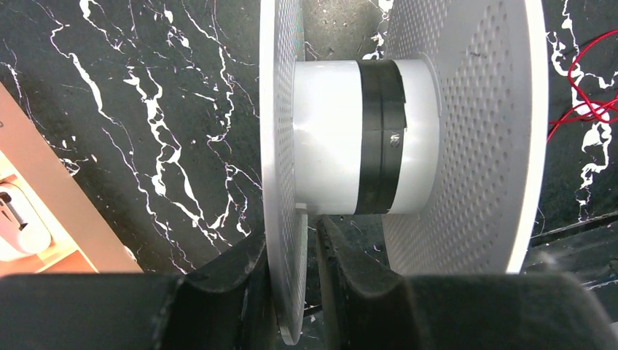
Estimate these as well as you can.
Check the distance from my fingertips to the white perforated disc at (275, 52). ~3.3 inches.
